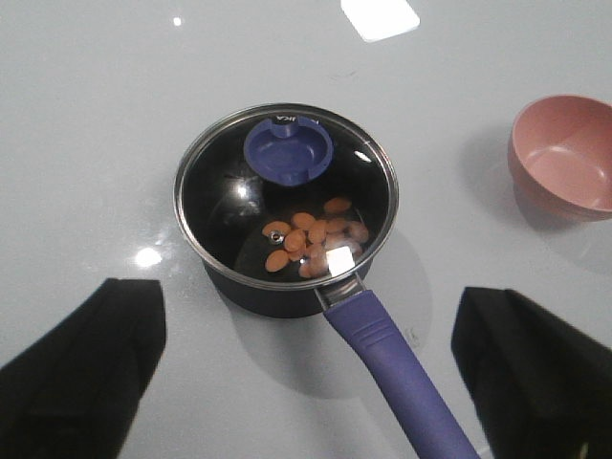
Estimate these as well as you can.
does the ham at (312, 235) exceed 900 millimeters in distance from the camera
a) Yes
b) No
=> b) No
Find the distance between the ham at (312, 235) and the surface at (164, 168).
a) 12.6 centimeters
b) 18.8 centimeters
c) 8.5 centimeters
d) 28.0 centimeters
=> b) 18.8 centimeters
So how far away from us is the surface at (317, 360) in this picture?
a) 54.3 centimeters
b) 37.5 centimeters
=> b) 37.5 centimeters
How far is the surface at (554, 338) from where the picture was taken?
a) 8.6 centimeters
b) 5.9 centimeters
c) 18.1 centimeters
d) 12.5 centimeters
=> a) 8.6 centimeters
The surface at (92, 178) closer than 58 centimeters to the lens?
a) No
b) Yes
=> b) Yes
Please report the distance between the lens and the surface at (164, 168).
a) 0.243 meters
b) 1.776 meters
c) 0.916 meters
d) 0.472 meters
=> d) 0.472 meters
